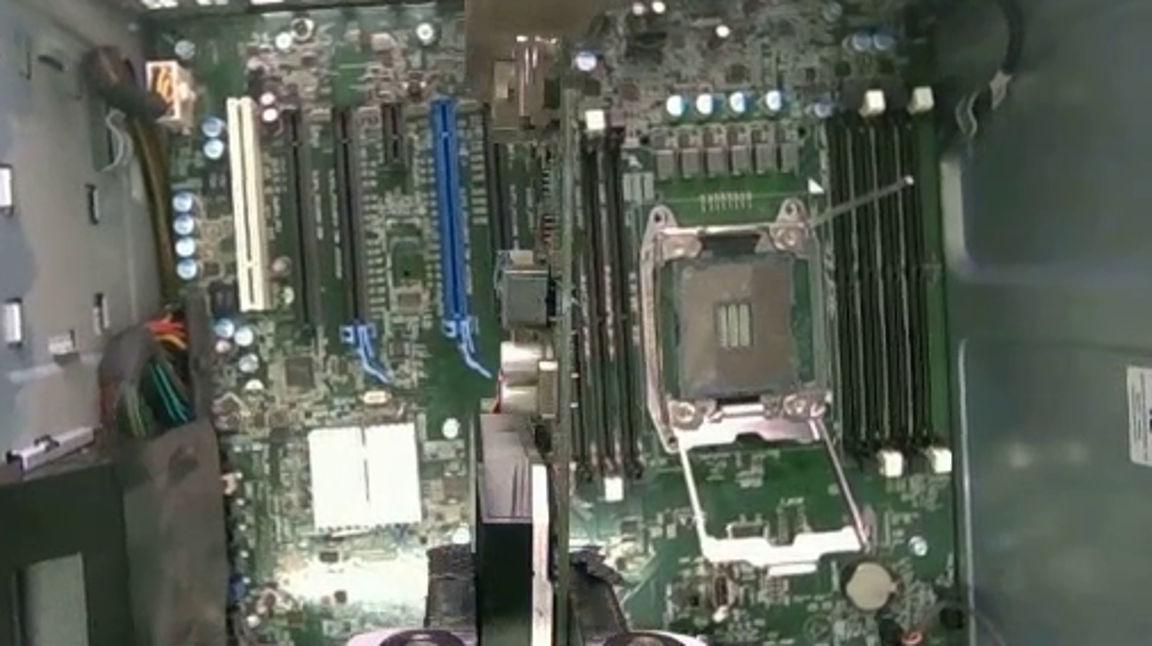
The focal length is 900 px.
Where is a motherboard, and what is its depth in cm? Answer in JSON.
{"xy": [754, 301], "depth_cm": 37.5}
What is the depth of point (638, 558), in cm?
37.8
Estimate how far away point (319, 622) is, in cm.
37.6
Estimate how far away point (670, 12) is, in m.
0.373
